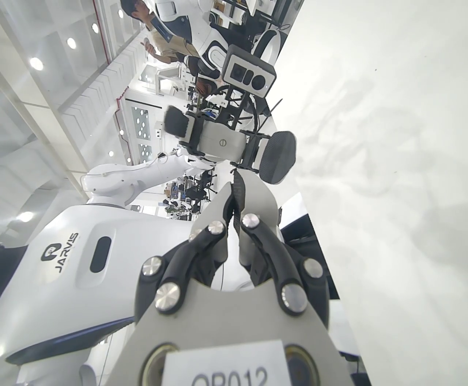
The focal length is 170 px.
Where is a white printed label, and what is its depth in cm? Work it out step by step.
Position in the image: (259, 363)
Endpoints: (165, 363), (286, 363)
Size in pixels = 286 - 165 = 121 px
True size ≈ 3.4 cm
Depth = focal length × true size / size in pixels = 170 × 3.4 / 121 = 4.8 cm
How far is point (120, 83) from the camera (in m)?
4.851
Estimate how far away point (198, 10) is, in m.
1.199
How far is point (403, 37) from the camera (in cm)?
19.2
